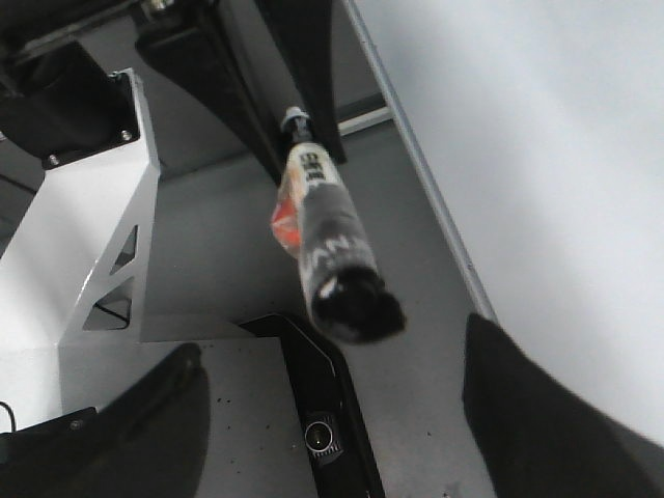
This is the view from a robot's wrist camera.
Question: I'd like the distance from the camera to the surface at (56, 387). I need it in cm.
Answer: 49.2 cm

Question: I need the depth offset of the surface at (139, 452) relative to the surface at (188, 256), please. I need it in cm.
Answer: -117.1 cm

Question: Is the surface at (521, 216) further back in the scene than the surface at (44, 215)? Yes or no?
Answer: No

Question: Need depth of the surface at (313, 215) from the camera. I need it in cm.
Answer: 14.5 cm

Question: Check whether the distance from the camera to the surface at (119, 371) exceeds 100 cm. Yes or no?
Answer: No

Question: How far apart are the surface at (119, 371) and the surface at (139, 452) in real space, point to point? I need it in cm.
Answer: 54.1 cm

